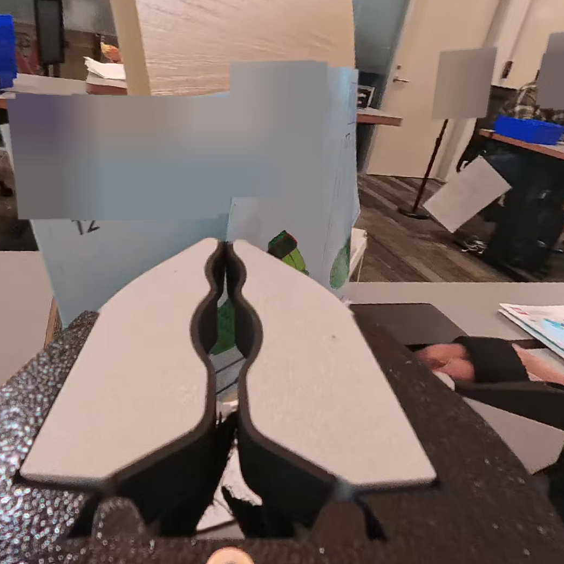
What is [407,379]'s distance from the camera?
8.4cm

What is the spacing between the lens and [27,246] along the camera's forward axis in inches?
77.75

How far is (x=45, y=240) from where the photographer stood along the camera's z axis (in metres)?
0.116

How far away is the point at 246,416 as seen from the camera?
2.86 inches

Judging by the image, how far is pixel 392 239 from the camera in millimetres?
3034

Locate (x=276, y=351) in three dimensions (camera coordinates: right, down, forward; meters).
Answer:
(-0.002, 0.014, 0.087)

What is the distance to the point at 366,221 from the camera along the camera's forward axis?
3.277 m

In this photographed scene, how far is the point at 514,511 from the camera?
0.065m

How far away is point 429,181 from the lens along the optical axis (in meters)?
4.716

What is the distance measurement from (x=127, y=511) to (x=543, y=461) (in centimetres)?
16.9

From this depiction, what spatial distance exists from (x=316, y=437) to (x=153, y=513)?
30 mm

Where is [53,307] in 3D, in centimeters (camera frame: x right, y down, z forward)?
(-23.0, 2.6, 40.9)

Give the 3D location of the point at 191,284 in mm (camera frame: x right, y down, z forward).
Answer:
(-22, 1, 103)

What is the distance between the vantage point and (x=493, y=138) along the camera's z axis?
2.993 meters

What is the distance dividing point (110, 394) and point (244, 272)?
0.047 meters
